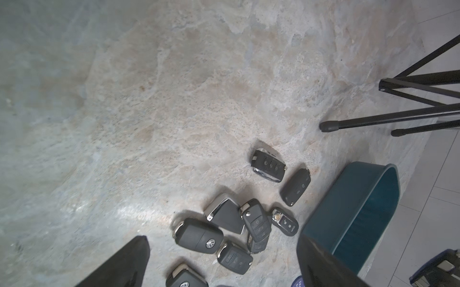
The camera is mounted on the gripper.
### What's the spacing between the jaw tips and the car key seen at [197, 235]?
[A] 0.058 m [B] 0.118 m [C] 0.238 m [D] 0.029 m
[B]

### what is distance of the dark teal storage box seen at [347, 223] to the camera
[A] 0.602 m [B] 0.126 m [C] 0.275 m
[C]

### Give me the side offset to the dark teal storage box seen at [347, 223], measured from the fingertips.
[A] 0.212 m to the right [B] 0.212 m to the left
[A]

